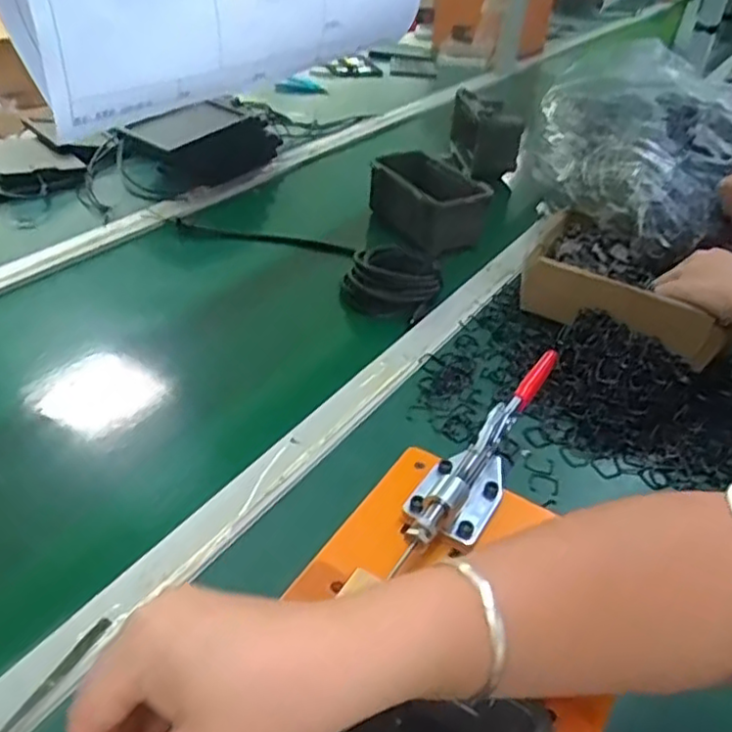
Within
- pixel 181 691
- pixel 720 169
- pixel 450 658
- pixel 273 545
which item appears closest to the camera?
pixel 181 691

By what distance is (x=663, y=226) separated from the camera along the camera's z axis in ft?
2.520

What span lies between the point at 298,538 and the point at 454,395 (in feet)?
0.695

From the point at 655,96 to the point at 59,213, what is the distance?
30.67 inches

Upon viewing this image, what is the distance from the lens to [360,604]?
26.3 centimetres

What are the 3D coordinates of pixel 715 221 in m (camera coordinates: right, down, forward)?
(0.392, -0.162, 0.753)

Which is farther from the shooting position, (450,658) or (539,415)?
(539,415)

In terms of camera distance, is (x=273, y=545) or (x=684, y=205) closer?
(x=273, y=545)

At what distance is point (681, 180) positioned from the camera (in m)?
0.775

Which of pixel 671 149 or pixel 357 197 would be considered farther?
pixel 357 197

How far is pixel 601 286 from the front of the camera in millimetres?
697

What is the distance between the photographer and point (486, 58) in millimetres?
1440

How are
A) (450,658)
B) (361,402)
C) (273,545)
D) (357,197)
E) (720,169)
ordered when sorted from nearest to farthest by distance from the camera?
1. (450,658)
2. (273,545)
3. (361,402)
4. (720,169)
5. (357,197)

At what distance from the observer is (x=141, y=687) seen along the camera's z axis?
0.238m

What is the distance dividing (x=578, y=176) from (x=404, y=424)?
40.4cm

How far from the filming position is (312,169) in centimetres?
108.5

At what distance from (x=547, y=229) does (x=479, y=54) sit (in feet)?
2.760

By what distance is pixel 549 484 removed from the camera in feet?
1.878

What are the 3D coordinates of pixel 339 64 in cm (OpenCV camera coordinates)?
(-6.0, -67.6, 150.4)

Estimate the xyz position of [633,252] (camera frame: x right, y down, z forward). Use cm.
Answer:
(31.7, -13.4, 79.7)

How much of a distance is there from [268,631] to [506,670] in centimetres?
10.0

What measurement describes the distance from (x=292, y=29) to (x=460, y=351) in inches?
15.83

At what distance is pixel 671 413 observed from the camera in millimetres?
632
